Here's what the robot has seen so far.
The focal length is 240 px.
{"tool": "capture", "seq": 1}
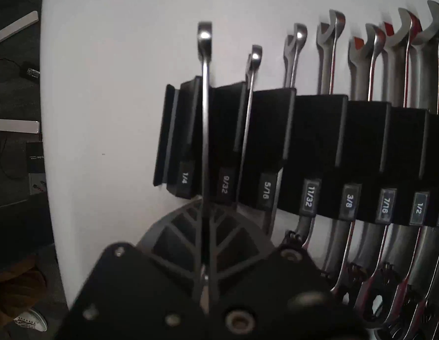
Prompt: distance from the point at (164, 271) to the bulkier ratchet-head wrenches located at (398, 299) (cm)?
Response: about 12.6 cm

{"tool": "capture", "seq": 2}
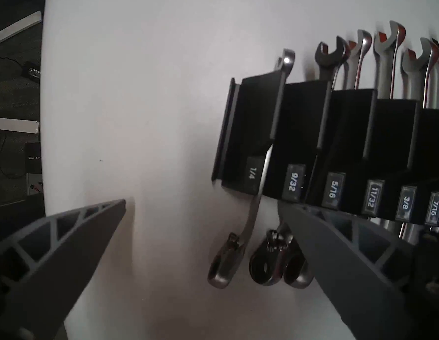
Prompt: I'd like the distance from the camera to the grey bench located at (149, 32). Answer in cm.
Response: about 12.6 cm

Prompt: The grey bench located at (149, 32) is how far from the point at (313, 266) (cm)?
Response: about 14.2 cm

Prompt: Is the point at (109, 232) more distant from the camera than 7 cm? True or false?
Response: true

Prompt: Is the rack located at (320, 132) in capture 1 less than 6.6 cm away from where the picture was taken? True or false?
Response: false

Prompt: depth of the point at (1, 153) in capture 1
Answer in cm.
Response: about 107.5 cm

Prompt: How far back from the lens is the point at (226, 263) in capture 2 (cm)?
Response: about 12.3 cm

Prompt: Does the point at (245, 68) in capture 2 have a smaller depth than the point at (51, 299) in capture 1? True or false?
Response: true

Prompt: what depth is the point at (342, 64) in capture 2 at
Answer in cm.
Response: about 11.8 cm

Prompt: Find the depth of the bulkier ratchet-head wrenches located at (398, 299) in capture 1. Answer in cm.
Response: about 11.8 cm

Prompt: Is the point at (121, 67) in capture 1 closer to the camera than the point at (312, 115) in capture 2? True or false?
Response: false

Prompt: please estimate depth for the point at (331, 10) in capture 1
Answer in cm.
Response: about 11.8 cm

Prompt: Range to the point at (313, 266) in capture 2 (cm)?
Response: about 9.1 cm

